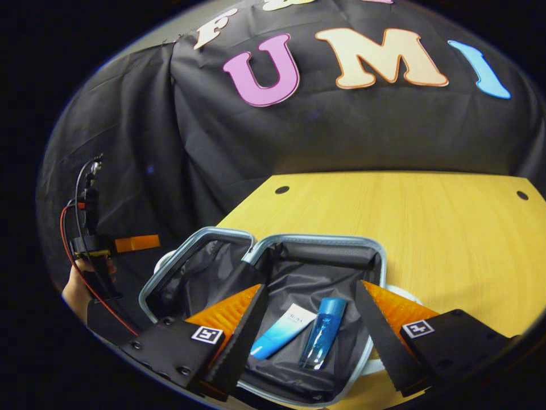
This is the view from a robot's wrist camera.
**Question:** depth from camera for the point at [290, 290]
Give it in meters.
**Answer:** ~0.30 meters.

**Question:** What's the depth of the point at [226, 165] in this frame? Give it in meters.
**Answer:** ~0.83 meters.

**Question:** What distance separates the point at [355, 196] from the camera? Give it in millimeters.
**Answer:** ~502 millimeters.

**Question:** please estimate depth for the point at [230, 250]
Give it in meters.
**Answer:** ~0.43 meters.

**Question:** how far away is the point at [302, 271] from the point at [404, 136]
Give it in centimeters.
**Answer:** ~53 centimeters.

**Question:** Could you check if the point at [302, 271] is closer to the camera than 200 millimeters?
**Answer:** No.

